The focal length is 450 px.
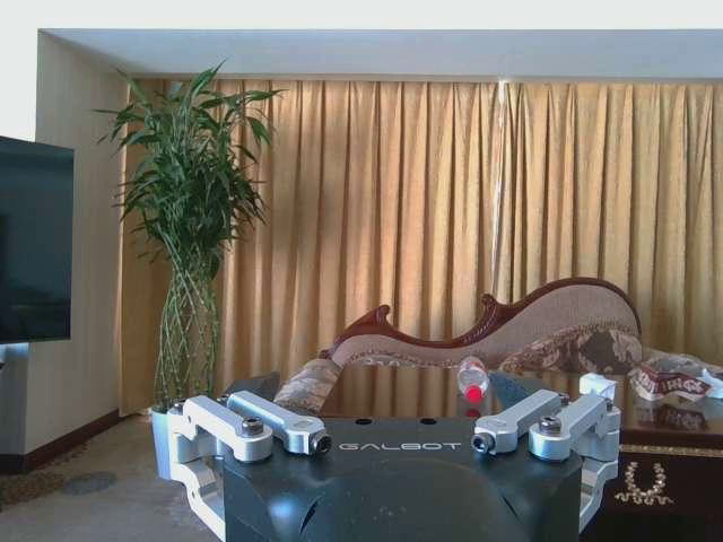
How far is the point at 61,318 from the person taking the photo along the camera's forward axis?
2.163 meters

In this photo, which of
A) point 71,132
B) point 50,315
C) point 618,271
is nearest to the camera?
point 50,315

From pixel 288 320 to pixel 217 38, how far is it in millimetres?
1721

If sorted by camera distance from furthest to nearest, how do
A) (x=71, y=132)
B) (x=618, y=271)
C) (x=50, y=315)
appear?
(x=618, y=271) → (x=71, y=132) → (x=50, y=315)

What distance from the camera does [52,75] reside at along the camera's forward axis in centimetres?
235.9

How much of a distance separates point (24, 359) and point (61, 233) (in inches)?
27.43

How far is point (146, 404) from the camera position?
9.995 feet

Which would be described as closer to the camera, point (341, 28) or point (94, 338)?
point (341, 28)

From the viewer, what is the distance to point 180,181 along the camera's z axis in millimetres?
2196

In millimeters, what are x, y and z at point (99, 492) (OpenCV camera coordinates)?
(-1248, 1026, 2092)

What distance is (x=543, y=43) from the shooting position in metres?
2.263

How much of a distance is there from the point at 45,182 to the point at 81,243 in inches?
24.09

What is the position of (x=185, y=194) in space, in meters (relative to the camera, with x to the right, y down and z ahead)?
(-0.874, -0.406, 2.187)

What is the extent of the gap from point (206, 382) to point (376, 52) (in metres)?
2.025

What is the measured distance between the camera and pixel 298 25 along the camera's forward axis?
7.141 feet

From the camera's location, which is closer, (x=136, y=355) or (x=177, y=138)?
(x=177, y=138)

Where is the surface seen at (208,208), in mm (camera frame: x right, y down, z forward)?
(-787, -350, 2260)

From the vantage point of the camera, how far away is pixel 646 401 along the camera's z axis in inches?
37.64

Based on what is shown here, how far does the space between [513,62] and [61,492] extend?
322.3 centimetres

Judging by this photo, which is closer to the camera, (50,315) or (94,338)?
(50,315)

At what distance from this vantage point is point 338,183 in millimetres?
2980

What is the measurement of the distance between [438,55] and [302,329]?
1.871m

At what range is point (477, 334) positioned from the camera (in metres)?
2.395
